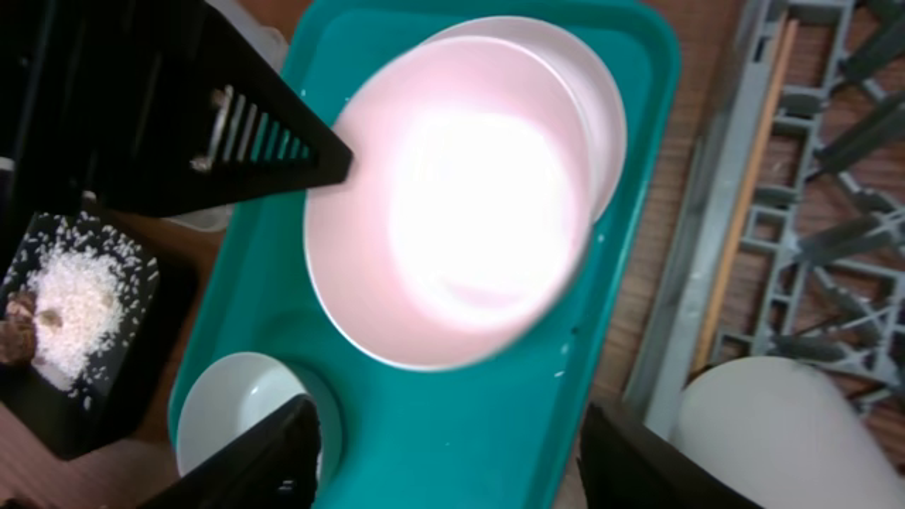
Operator: Based on the image, is the pink plate seen at (447, 232) less than 6 in across?
Robot: Yes
Operator: Given the location of the pink plate seen at (447, 232), what camera-frame translation (left/right, up/down, forward/back) would bring the teal tray seen at (460, 436) to it? Measure in inches.
Robot: Left 0.3 in, up 5.2 in, back 3.5 in
